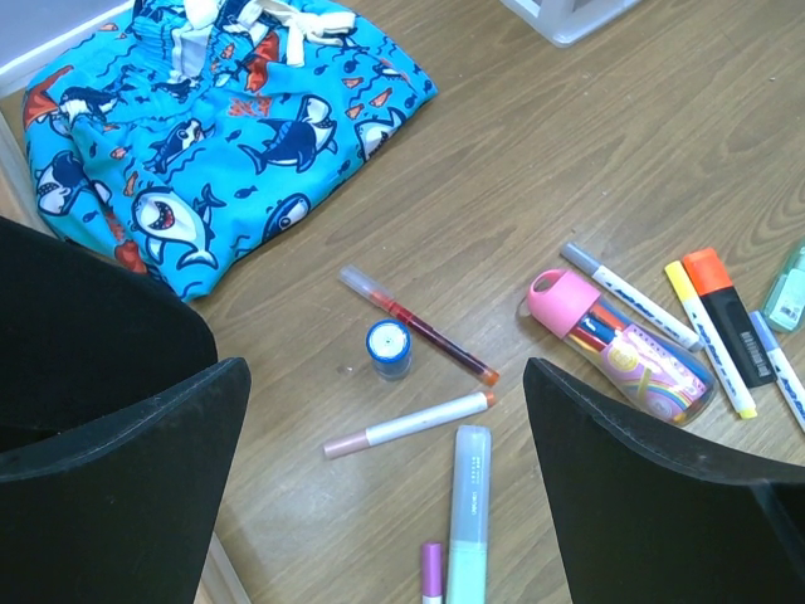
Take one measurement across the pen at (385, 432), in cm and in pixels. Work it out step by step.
Actual size ~ 12.5 cm
Edge pixels: (323, 453), (495, 397)
Size in the image = sqrt((495 - 323)**2 + (453 - 397)**2) = 181 px
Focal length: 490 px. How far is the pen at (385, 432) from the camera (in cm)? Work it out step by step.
Distance from the camera = focal length * actual size / size in the image = 490 * 12.5 / 181 = 33.8 cm
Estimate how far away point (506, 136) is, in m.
0.426
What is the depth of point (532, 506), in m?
0.330
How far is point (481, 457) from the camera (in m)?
0.327
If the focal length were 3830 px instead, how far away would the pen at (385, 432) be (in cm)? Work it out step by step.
Distance from the camera = focal length * actual size / size in the image = 3830 * 12.5 / 181 = 264.5 cm
